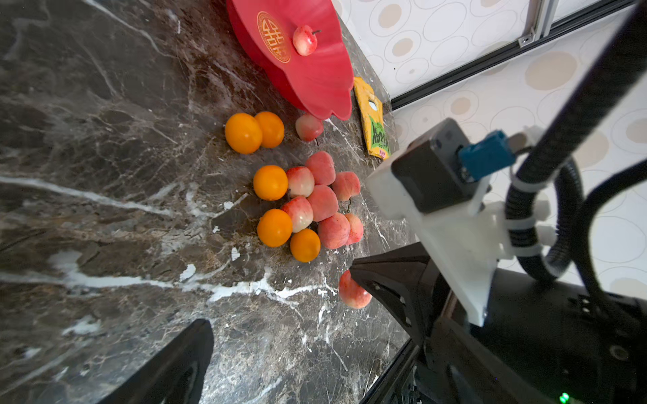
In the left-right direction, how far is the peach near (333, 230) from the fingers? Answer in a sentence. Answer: The arm's lateral step to align the jaws with the peach near (333, 230) is 16 mm right.
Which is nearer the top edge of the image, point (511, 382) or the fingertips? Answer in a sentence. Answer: The fingertips are nearer the top of the image than point (511, 382).
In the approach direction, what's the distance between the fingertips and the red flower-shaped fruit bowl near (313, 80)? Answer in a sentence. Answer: Along where the gripper points, the separation between its tips and the red flower-shaped fruit bowl is 328 mm.
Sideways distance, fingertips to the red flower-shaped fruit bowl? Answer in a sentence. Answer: The horizontal offset in the image from the tool tip to the red flower-shaped fruit bowl is 10 mm left.
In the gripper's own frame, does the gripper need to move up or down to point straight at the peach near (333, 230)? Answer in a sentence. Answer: For pointing at the peach near (333, 230), the required vertical shift in the tool frame is down.
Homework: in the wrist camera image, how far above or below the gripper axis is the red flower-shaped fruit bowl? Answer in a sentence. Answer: To line the gripper up with the red flower-shaped fruit bowl in its own frame, it must move 87 mm up.
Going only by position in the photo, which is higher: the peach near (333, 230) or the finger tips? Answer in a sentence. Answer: In the photo, the peach near (333, 230) appears higher than the finger tips.
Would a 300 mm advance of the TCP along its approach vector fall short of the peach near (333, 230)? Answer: no
